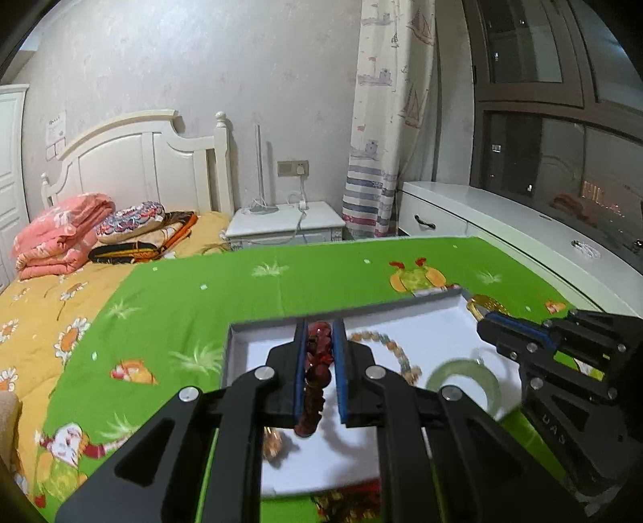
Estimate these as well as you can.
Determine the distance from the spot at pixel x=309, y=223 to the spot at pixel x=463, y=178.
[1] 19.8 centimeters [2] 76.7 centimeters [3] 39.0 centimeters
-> 2
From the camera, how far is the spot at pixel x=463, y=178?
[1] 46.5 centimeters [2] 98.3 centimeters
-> 2
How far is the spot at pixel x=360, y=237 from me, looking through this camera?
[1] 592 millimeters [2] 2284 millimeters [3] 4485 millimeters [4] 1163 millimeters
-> 4
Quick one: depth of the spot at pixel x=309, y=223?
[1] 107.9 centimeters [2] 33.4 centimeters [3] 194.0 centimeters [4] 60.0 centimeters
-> 1
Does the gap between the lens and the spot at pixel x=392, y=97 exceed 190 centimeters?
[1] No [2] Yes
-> 1
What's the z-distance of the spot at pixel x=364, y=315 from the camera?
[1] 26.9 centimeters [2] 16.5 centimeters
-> 1
